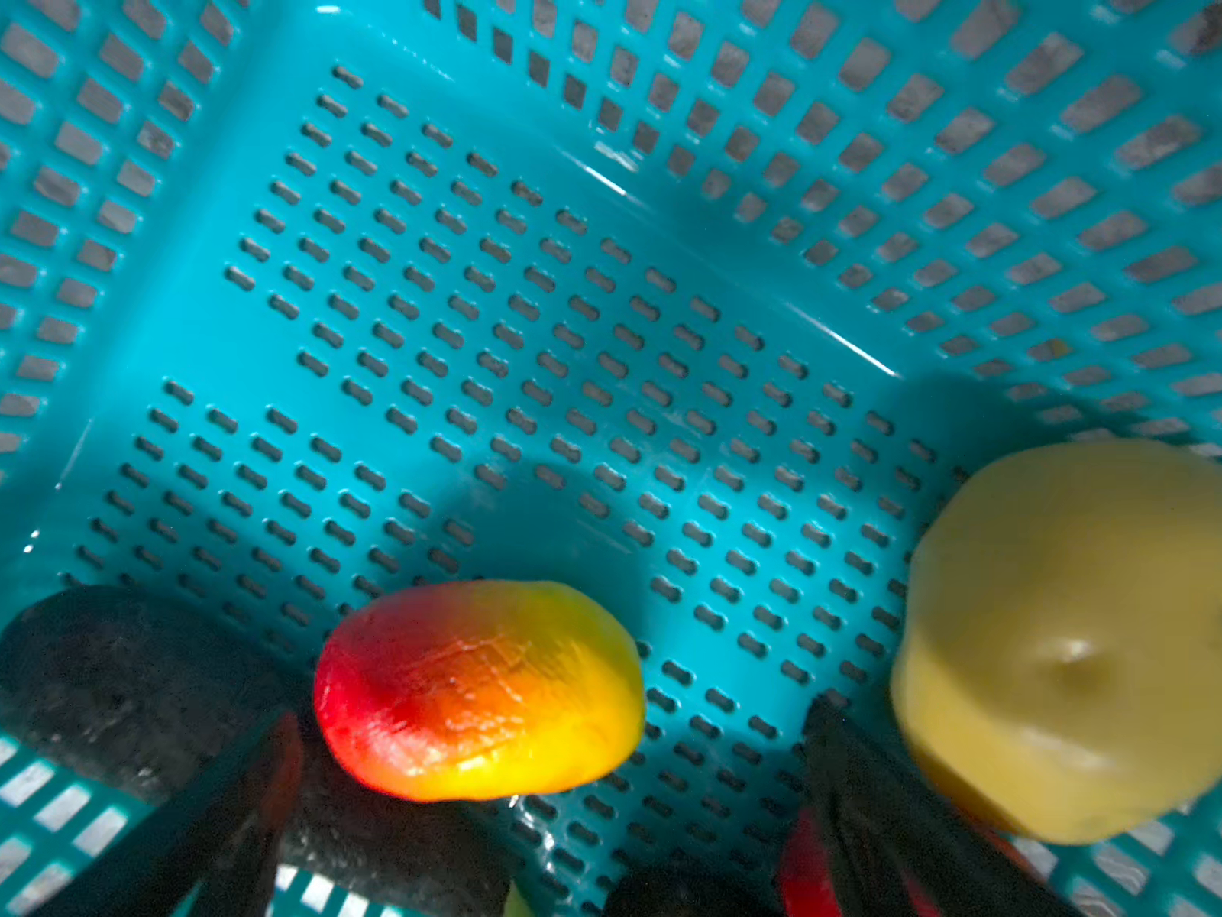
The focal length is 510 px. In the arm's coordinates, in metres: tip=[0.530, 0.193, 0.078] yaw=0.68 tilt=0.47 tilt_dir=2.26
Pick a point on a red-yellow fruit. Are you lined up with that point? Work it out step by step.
Red-yellow fruit: pixel (480, 690)
Spot straight below the gripper: (547, 694)
Offset right in the picture ~ -0.014 m
Offset up in the picture ~ 0.001 m
Picture right, in the arm's axes = (cos(yaw), sin(yaw)) = (cos(0.68), sin(0.68)) = (0.778, 0.629)
Picture up, in the arm's axes = (-sin(yaw), cos(yaw)) = (-0.629, 0.778)
Move = offset right * picture right + offset up * picture up = -0.014 * (0.778, 0.629) + 0.001 * (-0.629, 0.778) = (-0.012, -0.008) m
New position = tip + move = (0.530, 0.193) + (-0.012, -0.008) = (0.518, 0.185) m
Length of the move = sqrt((-0.012)**2 + (-0.008)**2) = 0.014 m
Lined up (within 0.02 m)? 0.014 < 0.02, so yes
